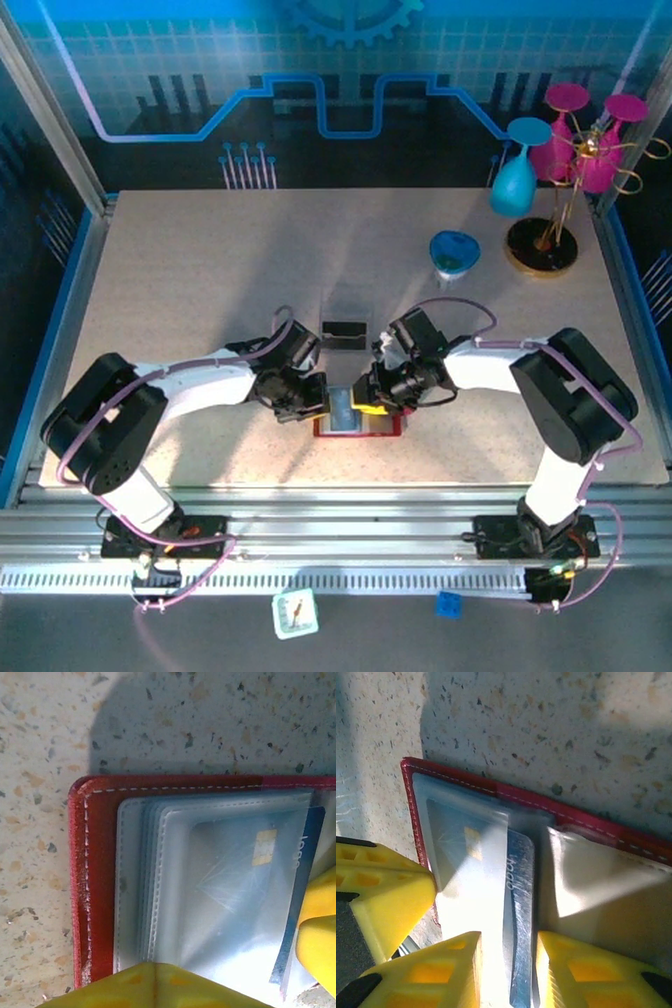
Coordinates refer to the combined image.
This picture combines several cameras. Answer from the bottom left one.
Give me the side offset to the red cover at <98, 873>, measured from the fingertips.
1.4 cm left.
